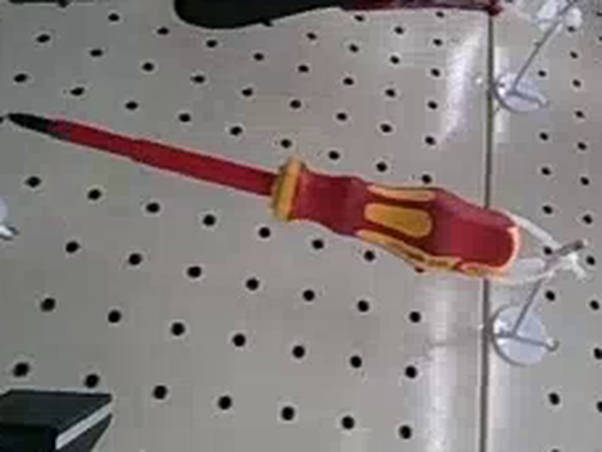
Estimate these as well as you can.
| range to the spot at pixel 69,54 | 34cm |
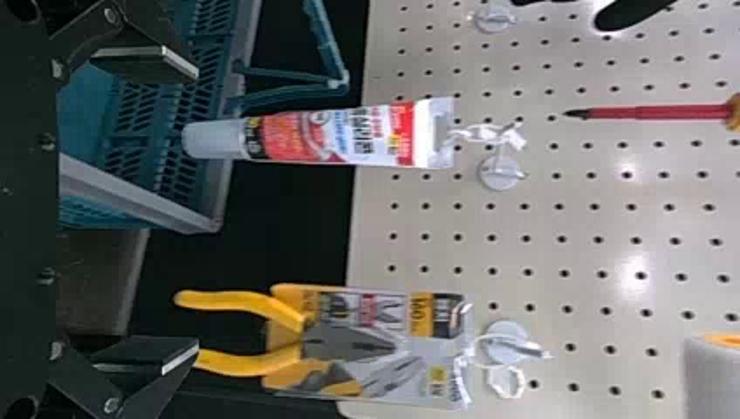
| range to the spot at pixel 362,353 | 25cm |
